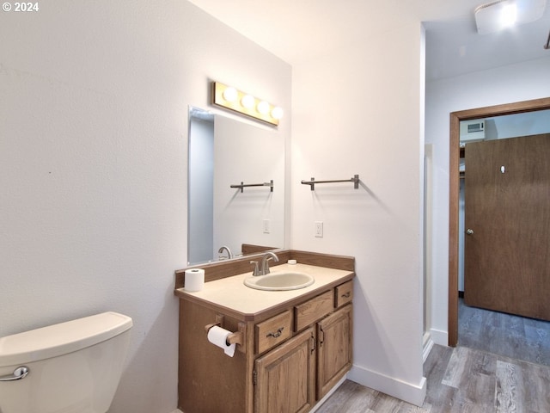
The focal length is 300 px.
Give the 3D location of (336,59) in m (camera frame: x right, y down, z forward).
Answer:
(0.46, -1.09, 2.21)

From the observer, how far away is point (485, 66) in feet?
7.99

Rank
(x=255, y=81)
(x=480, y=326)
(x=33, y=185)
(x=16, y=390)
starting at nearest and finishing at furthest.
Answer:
1. (x=16, y=390)
2. (x=33, y=185)
3. (x=255, y=81)
4. (x=480, y=326)

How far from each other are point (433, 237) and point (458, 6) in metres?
1.75

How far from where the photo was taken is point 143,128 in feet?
4.91

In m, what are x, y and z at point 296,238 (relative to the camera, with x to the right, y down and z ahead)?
(0.17, 0.26, 2.42)

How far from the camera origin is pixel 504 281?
331 centimetres

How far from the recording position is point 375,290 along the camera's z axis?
79.1 inches

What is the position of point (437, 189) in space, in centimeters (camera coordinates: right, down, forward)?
(145, -15, 265)

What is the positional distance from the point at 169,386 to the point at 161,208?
96 cm

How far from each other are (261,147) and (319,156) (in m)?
0.45

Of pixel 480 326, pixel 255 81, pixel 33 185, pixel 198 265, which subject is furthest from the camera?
pixel 480 326

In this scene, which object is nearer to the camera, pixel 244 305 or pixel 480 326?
pixel 244 305

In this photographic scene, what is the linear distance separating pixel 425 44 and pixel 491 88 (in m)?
0.80

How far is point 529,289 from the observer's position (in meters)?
3.18

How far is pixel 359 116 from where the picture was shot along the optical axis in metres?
2.09

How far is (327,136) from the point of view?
2238mm

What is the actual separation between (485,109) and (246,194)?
212 cm

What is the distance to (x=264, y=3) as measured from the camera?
65.9 inches

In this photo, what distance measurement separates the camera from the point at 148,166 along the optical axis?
4.97 ft

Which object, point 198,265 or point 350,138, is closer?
point 198,265

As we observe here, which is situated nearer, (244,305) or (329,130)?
(244,305)

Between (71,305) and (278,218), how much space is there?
143 cm
